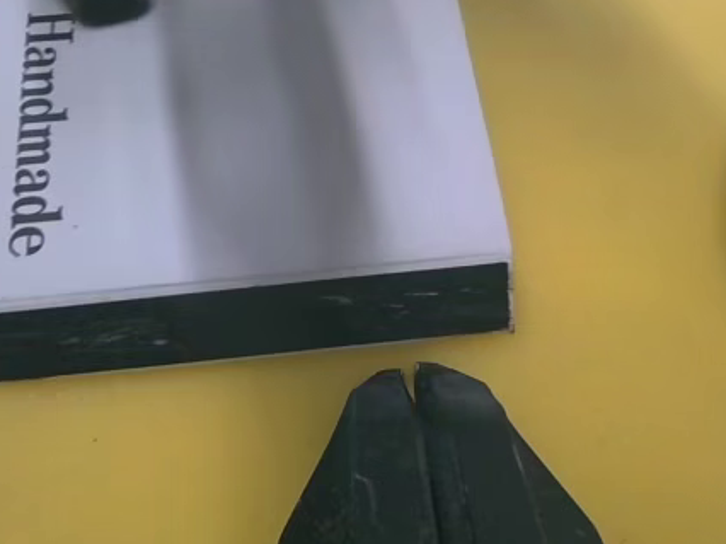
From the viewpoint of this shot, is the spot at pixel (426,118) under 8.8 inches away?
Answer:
Yes
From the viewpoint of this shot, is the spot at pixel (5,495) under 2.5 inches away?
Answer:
No
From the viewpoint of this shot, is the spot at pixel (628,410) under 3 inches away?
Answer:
No
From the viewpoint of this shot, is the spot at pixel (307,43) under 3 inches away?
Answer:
No
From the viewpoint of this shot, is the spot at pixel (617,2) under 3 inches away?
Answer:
No
